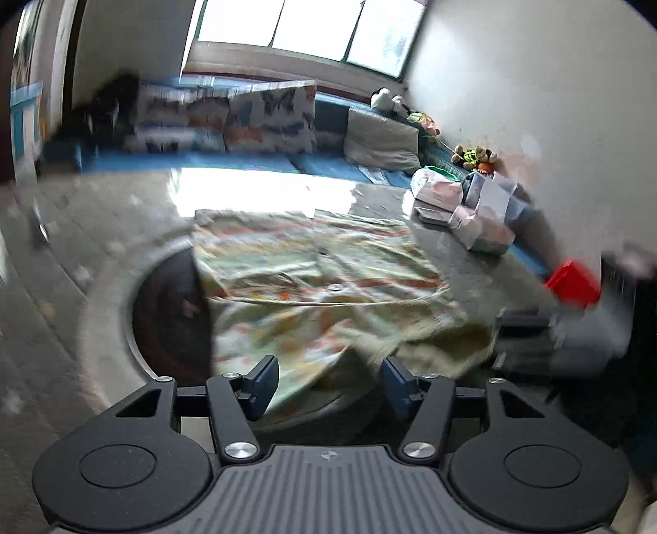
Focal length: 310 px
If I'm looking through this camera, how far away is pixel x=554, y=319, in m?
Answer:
0.206
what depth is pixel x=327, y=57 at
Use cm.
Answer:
225.2
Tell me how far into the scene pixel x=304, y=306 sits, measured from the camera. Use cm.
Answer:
29.3
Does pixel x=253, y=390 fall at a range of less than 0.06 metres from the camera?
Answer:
Nope
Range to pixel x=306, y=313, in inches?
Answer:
11.2
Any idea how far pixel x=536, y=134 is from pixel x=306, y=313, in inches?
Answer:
83.9
